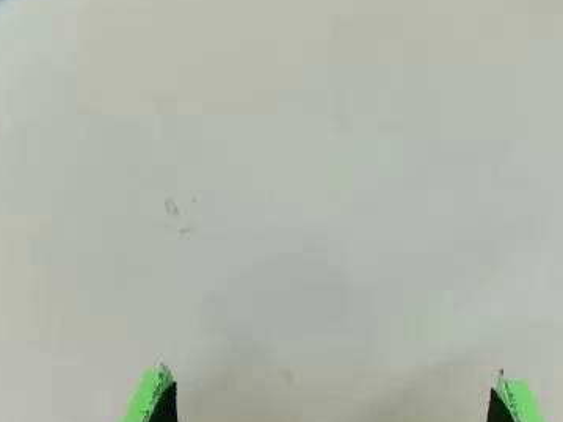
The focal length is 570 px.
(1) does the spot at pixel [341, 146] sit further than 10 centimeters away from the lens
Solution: yes
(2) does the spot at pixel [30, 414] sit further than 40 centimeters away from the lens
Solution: no
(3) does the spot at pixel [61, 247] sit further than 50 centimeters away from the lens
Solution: no
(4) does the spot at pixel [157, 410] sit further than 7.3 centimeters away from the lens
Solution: yes
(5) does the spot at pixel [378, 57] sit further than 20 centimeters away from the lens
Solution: yes
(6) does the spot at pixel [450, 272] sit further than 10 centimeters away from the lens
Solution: yes
